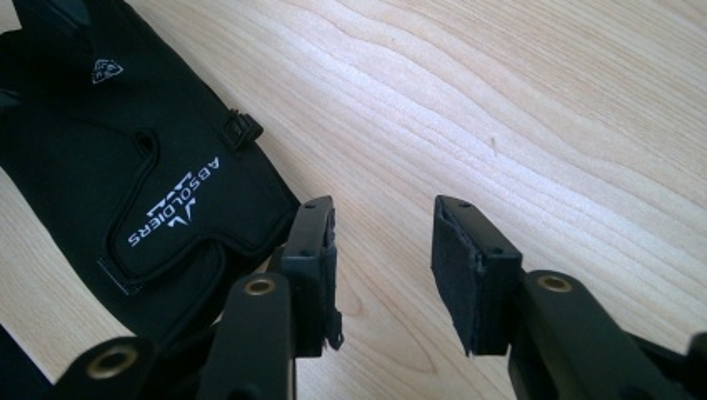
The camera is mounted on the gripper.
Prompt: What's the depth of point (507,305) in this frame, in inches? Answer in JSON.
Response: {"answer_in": 2.9}

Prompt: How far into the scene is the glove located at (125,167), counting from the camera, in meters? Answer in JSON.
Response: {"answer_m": 0.162}

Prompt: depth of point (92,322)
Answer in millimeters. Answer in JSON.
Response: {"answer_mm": 174}

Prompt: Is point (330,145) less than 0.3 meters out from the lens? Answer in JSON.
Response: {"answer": true}

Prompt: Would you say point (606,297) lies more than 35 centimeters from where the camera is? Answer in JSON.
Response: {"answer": false}

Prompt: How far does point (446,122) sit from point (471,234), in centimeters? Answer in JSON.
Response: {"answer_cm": 11.3}

